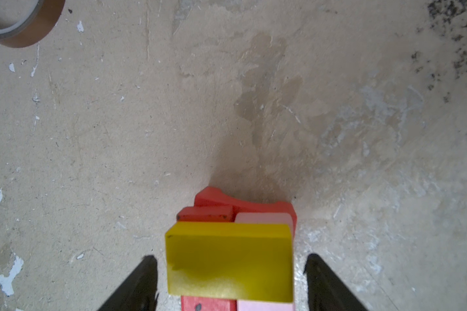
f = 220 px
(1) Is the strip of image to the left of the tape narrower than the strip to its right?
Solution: Yes.
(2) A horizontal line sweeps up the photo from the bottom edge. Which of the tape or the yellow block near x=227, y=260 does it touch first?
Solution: The yellow block.
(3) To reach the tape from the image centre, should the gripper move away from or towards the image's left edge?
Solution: Towards.
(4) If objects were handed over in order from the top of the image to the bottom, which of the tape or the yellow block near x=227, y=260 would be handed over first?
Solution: The tape.
